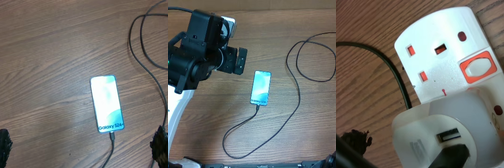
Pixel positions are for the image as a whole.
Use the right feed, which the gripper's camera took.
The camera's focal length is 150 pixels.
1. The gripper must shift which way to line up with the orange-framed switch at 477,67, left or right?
The answer is right.
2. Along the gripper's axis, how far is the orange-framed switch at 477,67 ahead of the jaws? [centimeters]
About 2.5 cm, forward only.
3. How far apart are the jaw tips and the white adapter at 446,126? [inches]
About 0.9 in from the white adapter at 446,126.
